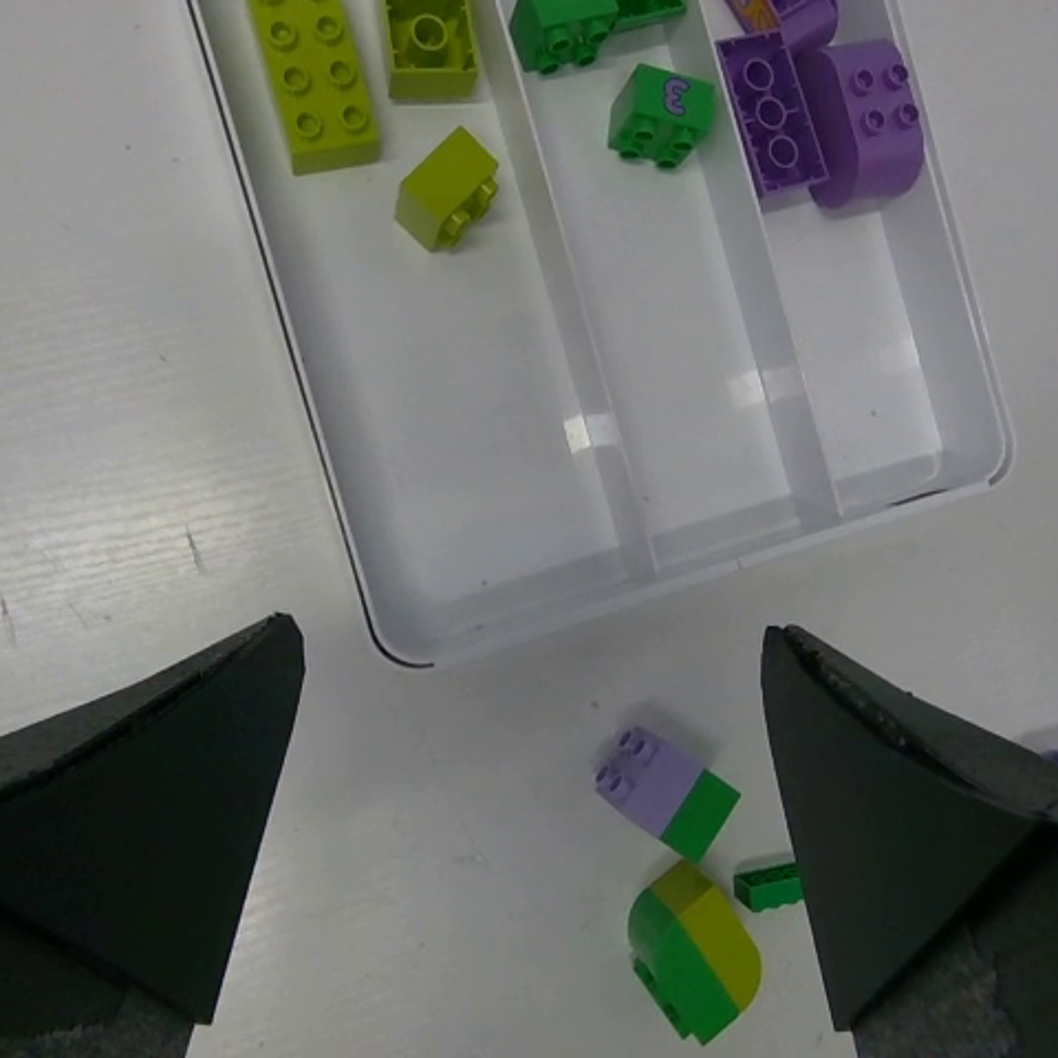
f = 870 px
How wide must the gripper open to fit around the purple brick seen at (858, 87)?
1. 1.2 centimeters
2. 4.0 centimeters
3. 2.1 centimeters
2

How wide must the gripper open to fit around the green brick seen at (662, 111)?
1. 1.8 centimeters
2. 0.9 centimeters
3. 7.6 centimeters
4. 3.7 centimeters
4

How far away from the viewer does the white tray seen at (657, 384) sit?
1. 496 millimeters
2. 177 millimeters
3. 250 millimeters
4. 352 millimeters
4

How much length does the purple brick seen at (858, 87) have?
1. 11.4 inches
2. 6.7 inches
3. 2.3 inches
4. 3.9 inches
3

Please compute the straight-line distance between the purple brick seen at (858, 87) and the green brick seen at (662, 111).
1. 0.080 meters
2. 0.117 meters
1

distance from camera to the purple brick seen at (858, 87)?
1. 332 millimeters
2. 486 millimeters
1

